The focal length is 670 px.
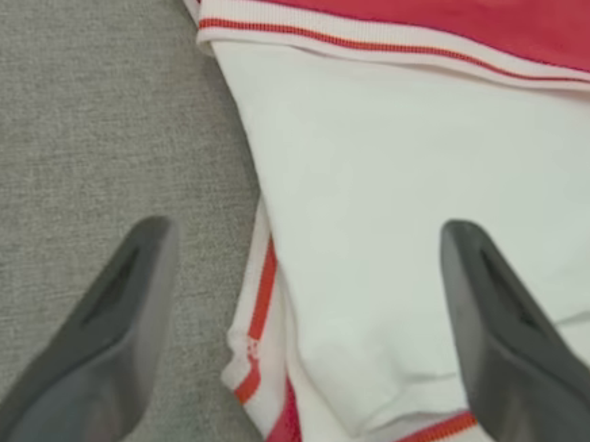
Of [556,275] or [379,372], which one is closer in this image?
[379,372]

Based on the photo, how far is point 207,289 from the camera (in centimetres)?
17.1

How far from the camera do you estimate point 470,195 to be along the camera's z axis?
182 millimetres

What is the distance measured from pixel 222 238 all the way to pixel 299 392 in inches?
2.08

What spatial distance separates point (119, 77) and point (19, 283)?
7.5 cm

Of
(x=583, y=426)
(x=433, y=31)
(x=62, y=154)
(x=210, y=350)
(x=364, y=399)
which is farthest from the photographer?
(x=433, y=31)

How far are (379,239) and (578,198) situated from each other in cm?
6.3

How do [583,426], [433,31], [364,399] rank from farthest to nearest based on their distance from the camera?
1. [433,31]
2. [364,399]
3. [583,426]

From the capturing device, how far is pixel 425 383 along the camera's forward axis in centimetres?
14.5

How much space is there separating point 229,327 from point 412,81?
0.092 meters

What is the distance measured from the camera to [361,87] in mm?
194

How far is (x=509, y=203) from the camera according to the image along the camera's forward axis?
0.184m

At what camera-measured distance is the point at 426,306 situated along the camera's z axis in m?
0.158

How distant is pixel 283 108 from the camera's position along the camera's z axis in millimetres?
182

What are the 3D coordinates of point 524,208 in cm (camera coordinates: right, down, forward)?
(6.3, -0.3, 18.4)

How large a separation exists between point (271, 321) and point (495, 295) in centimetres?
7.7

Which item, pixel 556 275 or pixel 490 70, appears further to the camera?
pixel 490 70

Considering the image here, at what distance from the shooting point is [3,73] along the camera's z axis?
0.648ft

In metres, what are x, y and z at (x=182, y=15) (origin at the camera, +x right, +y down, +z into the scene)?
(-0.039, -0.071, 0.226)

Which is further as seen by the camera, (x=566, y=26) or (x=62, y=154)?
(x=566, y=26)

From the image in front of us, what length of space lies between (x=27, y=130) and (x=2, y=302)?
0.178 feet

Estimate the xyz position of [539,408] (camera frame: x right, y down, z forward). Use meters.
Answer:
(0.028, 0.021, 0.075)

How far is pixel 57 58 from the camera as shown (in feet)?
0.671
